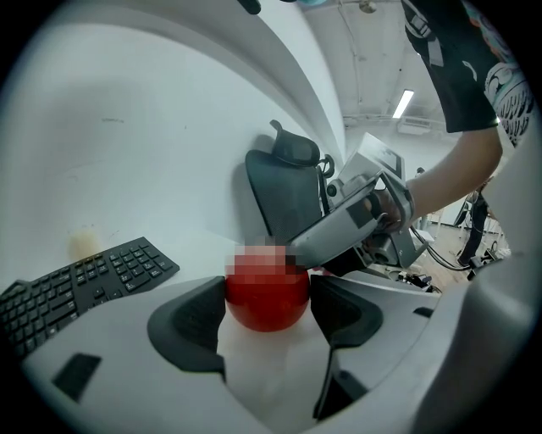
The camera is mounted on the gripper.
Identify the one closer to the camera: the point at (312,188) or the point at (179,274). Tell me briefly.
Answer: The point at (179,274) is closer.
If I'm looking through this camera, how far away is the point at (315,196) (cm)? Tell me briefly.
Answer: 72.4 centimeters or so.
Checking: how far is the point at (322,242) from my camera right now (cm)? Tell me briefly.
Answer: Approximately 9.4 centimeters.
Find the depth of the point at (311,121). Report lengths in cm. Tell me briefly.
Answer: Depth: 97.6 centimeters.
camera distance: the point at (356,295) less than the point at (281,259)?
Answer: Yes.
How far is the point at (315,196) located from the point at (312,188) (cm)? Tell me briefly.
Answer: 4.8 centimeters
